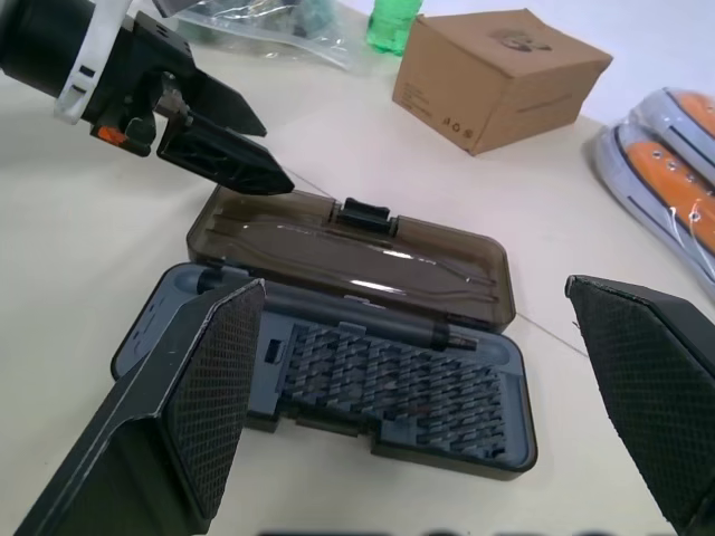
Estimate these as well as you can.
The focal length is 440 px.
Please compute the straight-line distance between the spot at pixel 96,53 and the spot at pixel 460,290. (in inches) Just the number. 9.5
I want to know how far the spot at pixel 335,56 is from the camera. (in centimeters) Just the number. 54.1
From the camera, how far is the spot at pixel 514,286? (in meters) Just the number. 0.321
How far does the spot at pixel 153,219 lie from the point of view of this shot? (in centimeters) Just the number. 28.9
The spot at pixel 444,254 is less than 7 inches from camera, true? No.
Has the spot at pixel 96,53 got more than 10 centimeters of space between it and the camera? Yes.
